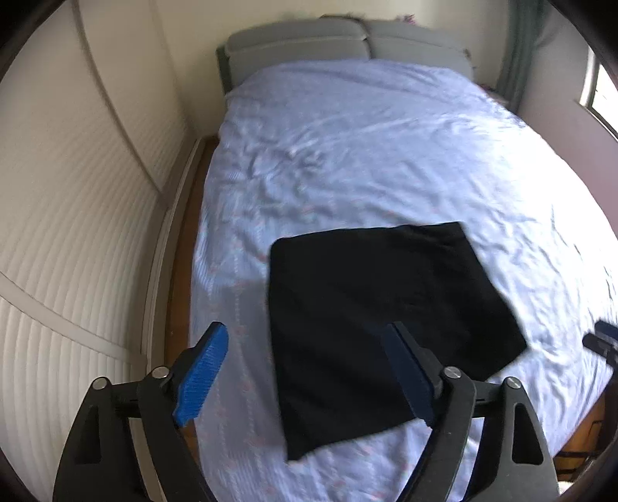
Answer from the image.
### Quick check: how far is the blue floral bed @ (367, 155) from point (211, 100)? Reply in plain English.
1.525 m or so.

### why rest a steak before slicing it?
Resting lets the juices settle so less runs out when you cut it.

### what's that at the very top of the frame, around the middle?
It's a grey padded headboard.

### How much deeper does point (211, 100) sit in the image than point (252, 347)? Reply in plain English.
It's 1.052 m farther away.

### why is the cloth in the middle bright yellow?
It isn't, it's black.

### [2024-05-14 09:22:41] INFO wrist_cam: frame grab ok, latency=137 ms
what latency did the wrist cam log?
The wrist cam logged a latency of 137 ms.

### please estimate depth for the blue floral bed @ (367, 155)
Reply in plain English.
It's about 0.546 m away.

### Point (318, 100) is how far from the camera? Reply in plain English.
0.782 m.

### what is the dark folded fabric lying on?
The bed.

